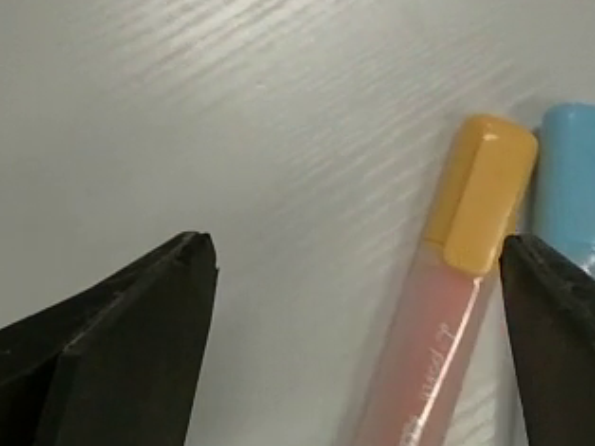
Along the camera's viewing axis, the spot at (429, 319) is 0.20 meters out.
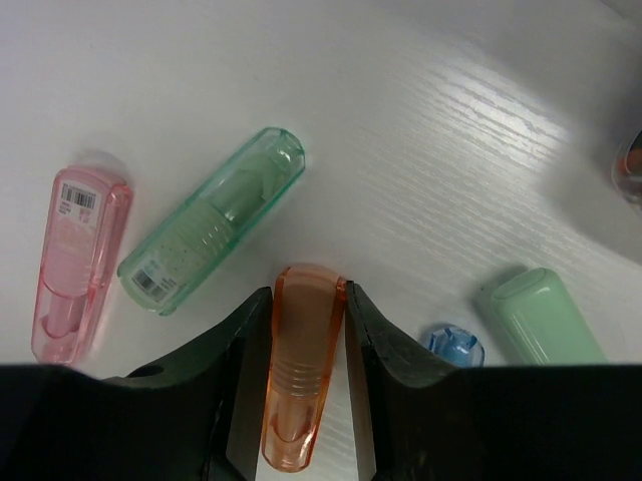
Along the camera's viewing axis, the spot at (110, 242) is 0.15 meters out.
